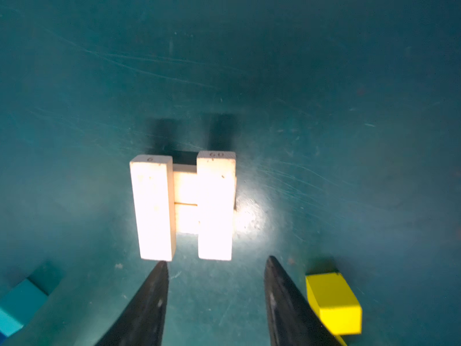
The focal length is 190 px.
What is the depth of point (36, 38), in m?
0.14
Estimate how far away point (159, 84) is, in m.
0.14
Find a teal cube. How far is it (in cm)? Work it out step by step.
Position in the image: (16, 309)
Edges: (4, 296), (28, 321)
Size in the image = √((28 - 4)² + (321 - 296)²) = 35 px
Physical size ≈ 3.3 cm
Depth = focal length × physical size / size in the image = 190 × 3.3 / 35 = 17.9 cm
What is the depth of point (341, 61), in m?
0.12
